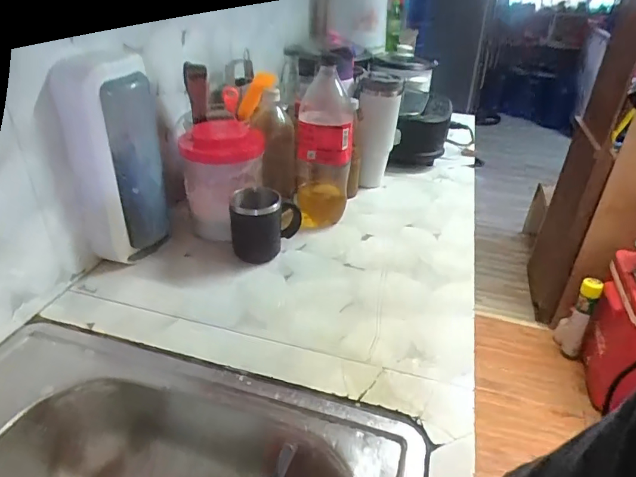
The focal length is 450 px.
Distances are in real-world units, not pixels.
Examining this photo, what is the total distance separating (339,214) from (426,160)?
361 mm

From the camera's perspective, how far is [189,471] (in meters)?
0.546

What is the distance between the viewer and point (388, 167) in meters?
1.050

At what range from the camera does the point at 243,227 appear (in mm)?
761

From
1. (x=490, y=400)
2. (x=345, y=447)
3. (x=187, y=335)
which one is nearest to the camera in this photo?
(x=345, y=447)

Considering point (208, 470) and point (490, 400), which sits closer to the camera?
point (208, 470)

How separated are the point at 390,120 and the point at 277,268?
1.561ft

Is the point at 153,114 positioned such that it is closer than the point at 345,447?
No

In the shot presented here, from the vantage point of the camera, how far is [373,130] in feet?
3.316

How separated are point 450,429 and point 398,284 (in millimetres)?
266

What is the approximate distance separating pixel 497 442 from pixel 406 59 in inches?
48.54

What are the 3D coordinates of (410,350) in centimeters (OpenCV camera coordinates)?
(12.4, 15.0, 60.4)

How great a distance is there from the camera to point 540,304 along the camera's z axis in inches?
76.60

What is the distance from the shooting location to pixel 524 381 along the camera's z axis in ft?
5.243

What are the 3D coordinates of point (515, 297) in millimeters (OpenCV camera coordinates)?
(877, 264, 2007)

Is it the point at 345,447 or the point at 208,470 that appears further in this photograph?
the point at 208,470

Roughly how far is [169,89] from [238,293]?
0.462 m

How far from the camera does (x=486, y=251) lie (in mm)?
2300

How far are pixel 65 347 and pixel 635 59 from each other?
1.741m

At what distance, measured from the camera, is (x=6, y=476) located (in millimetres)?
570

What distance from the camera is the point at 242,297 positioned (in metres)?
0.667

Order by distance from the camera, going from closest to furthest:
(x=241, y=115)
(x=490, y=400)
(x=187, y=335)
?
(x=187, y=335) < (x=241, y=115) < (x=490, y=400)

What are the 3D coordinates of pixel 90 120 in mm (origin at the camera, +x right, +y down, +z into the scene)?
(-311, -162, 619)
